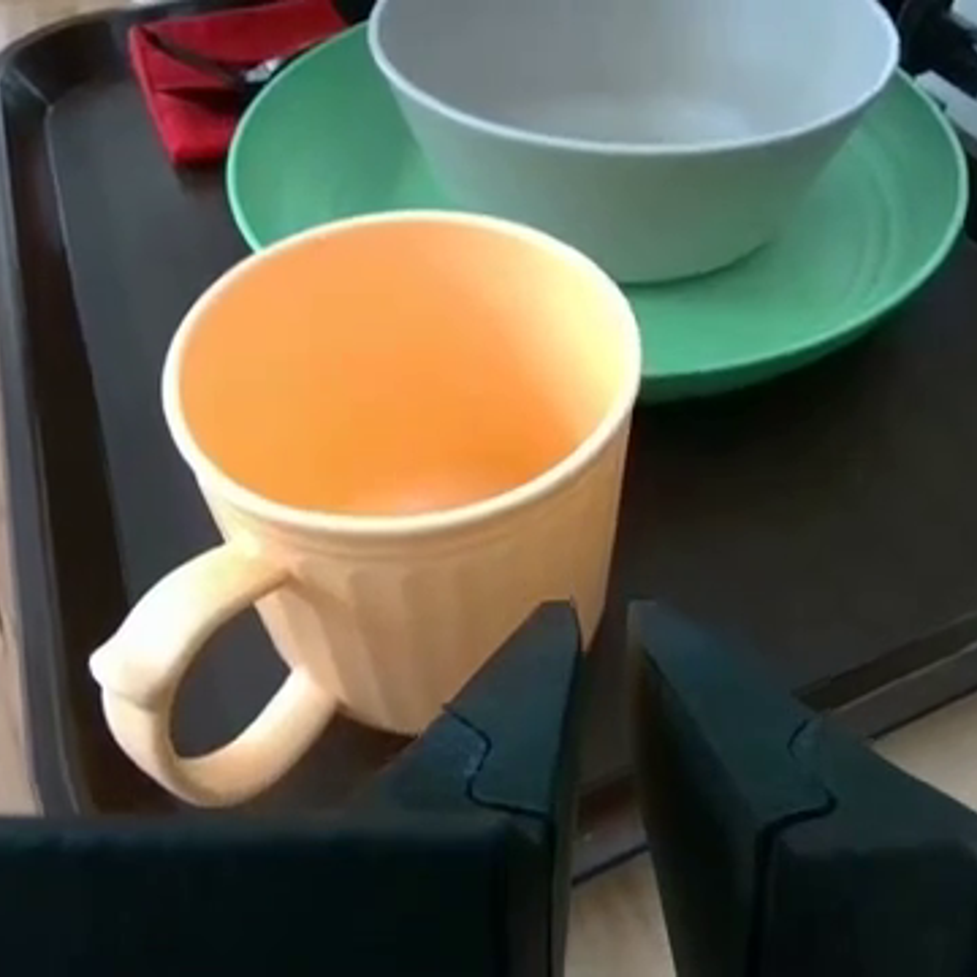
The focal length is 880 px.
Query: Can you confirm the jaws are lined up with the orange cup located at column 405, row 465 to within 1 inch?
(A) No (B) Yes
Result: A
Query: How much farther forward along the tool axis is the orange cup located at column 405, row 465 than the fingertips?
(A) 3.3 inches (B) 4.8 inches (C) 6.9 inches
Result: B
